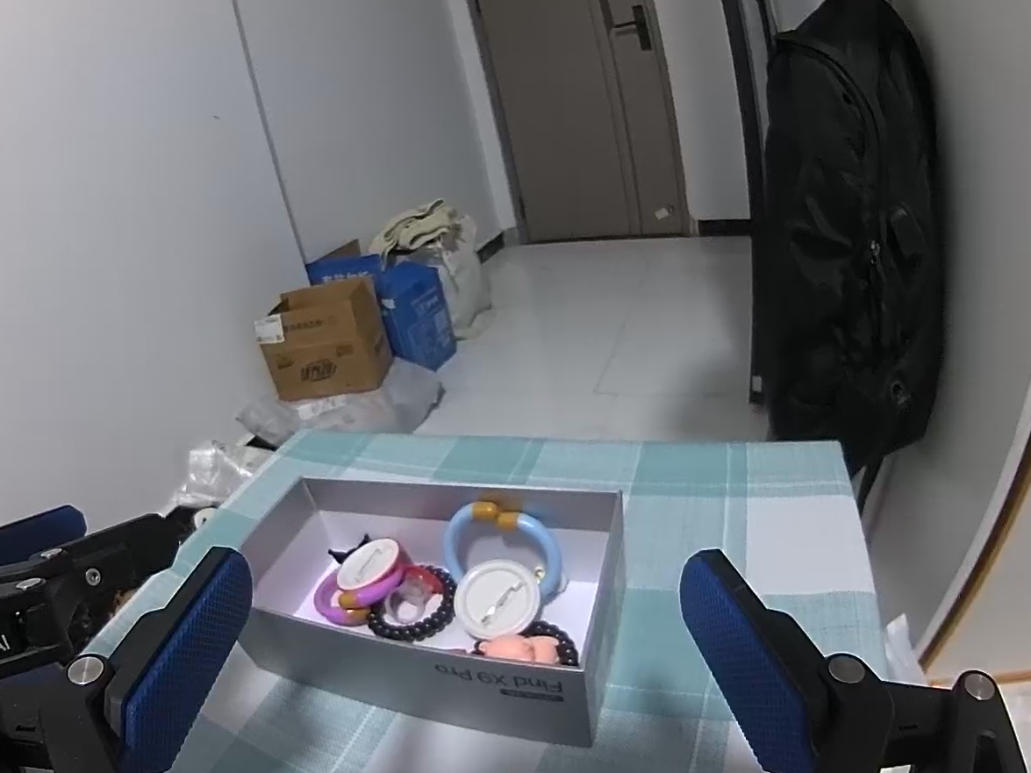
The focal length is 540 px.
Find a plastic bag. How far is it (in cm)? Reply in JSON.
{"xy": [403, 401], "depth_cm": 123.0}
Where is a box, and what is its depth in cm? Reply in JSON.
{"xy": [540, 702], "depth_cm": 17.2}
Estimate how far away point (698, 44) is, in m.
1.777
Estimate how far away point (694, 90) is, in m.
1.900
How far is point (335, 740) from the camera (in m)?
0.207
